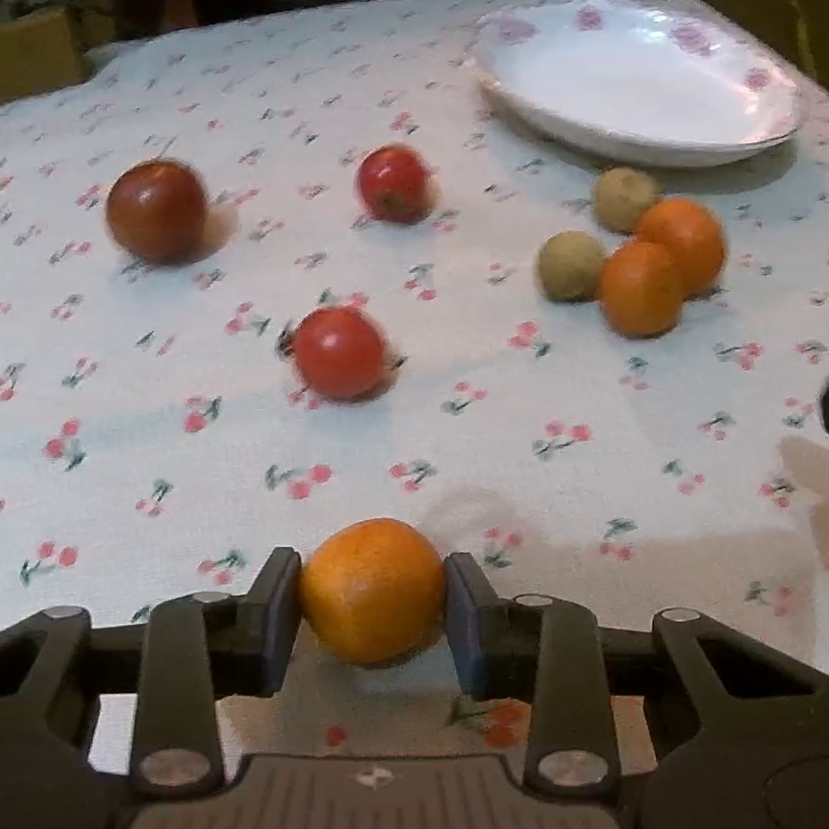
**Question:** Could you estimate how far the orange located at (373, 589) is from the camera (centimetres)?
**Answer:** 13.6 cm

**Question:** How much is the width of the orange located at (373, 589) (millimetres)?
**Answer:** 33 mm

